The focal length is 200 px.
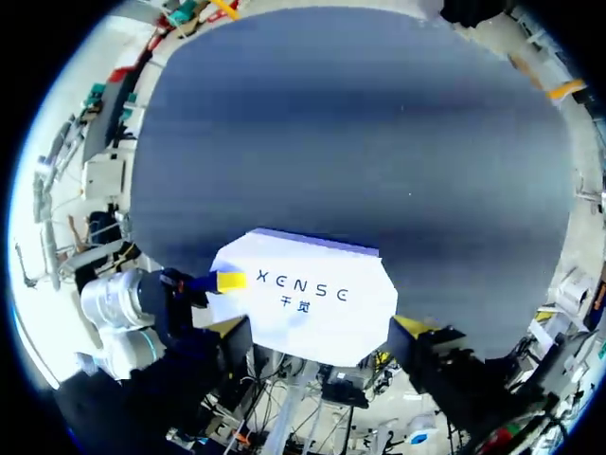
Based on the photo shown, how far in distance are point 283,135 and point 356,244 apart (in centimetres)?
20.8

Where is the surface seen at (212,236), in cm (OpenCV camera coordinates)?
(-20.8, -1.3, 35.7)

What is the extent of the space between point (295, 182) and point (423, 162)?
0.20m

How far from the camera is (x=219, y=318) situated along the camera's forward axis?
0.780 feet

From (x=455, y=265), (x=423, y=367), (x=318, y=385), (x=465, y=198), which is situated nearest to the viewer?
(x=423, y=367)

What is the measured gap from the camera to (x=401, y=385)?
49.99 inches

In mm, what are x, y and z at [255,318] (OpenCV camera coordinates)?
(-83, 101, 246)

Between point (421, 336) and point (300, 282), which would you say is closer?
point (421, 336)

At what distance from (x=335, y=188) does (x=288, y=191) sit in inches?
2.92

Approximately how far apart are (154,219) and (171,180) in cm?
13.4

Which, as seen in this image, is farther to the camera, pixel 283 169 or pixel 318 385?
pixel 318 385

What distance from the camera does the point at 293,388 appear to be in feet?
3.06

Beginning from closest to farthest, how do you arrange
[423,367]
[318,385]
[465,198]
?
[423,367], [465,198], [318,385]

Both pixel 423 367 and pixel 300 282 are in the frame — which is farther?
pixel 300 282

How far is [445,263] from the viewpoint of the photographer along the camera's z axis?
0.27 meters

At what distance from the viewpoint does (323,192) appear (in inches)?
11.39

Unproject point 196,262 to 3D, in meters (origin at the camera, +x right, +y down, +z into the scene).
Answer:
(-0.271, 0.043, 0.387)

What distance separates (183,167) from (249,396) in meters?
1.51

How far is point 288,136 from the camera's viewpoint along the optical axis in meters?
0.28

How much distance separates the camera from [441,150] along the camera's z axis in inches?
9.09

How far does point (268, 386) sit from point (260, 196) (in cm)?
139.3

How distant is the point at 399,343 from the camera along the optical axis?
3.38 inches

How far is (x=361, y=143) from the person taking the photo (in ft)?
0.85
